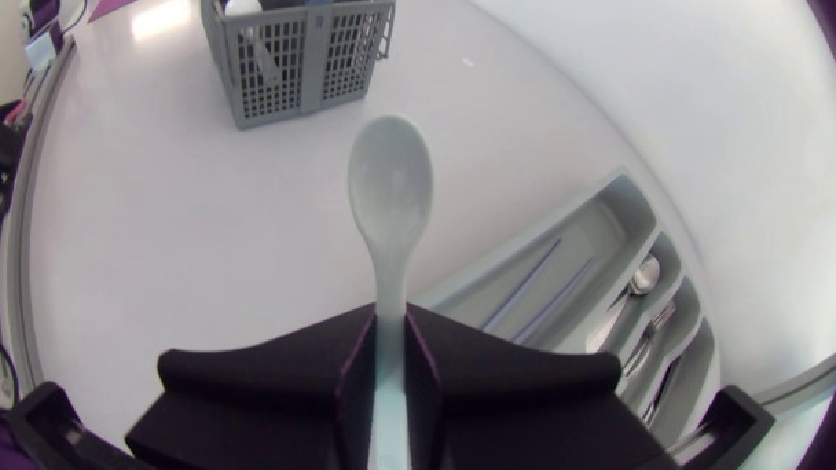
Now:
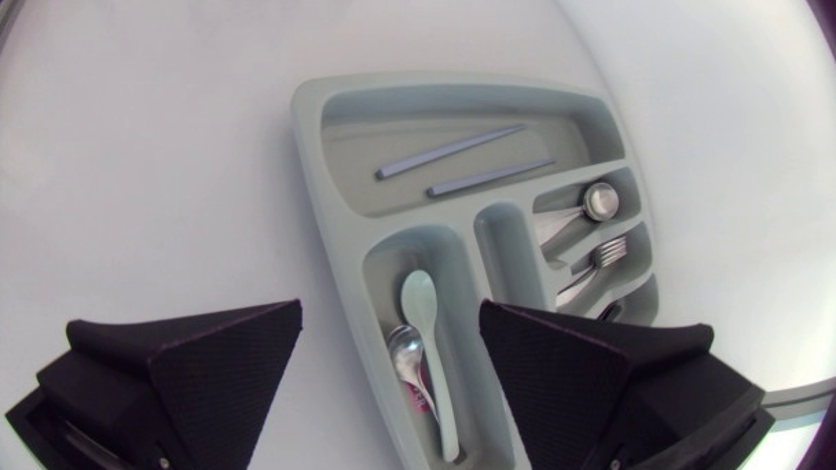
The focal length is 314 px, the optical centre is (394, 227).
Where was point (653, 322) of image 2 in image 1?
[711, 358]
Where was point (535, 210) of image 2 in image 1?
[592, 322]
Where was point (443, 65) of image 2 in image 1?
[478, 213]
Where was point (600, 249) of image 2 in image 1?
[652, 323]
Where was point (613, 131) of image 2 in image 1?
[641, 200]
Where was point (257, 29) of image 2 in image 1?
[297, 241]
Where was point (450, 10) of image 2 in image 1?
[464, 136]
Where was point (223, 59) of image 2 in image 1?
[278, 287]
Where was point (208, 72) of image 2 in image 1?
[269, 304]
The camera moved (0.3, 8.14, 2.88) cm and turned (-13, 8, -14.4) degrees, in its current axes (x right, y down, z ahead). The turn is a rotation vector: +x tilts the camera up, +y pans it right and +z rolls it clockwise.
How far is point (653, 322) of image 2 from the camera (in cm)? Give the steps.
In image 1: (711, 358)
Lens distortion: too large to triangulate
Estimated depth ≈ 26.4 cm
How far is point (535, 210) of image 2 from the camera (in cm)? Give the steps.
In image 1: (592, 322)
Lens distortion: too large to triangulate
Estimated depth ≈ 25.7 cm
